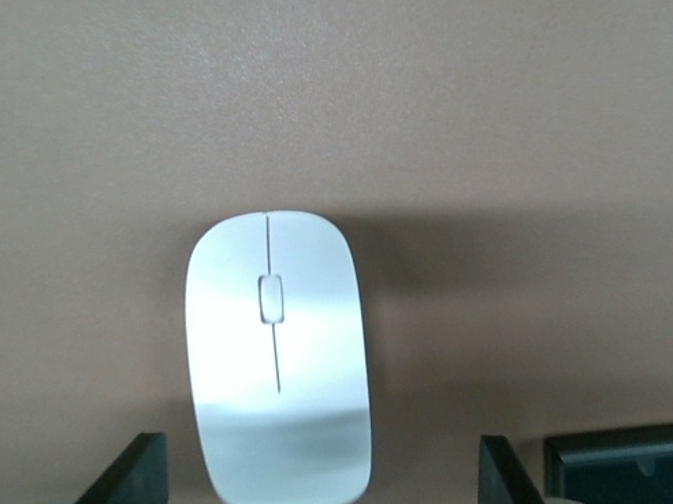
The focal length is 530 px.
Operator: Estimate depth: the spot at pixel [504, 172].
Robot: 18.3 cm
Operator: Where in the image do you see the mouse, and how far from the camera (in centimetres)? (Use "NOT_FOUND" if it's out of view.)
Robot: [278, 359], 17.7 cm
